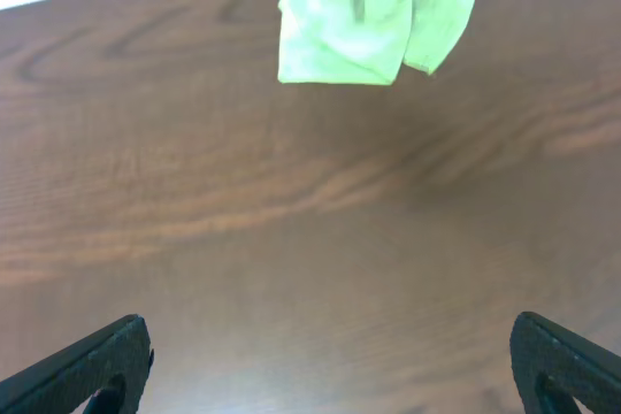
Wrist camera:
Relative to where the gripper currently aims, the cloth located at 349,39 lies 23 mm to the right and 67 mm up.
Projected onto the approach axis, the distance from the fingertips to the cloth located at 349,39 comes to 356 mm.
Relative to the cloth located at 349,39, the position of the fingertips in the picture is lower.
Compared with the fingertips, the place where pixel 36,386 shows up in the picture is lower.
